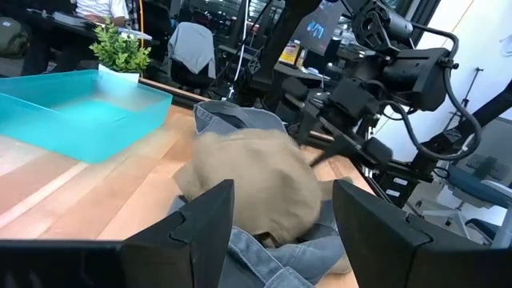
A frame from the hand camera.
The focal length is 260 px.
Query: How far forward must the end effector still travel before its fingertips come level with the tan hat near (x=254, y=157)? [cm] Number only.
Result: 19
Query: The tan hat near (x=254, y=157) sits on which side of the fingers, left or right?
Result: left
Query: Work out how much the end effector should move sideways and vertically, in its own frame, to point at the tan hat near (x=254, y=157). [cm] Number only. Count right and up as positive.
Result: (-1, -6)
